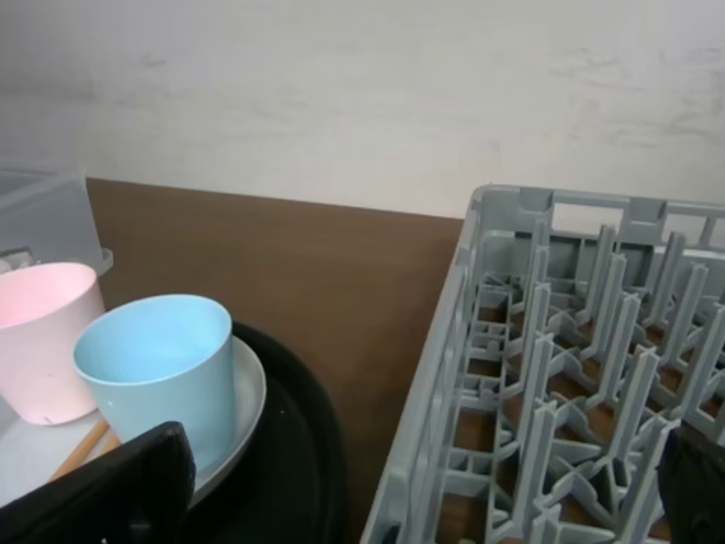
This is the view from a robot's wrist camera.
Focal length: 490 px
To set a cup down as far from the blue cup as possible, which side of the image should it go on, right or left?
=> Right.
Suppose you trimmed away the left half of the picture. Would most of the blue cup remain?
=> No.
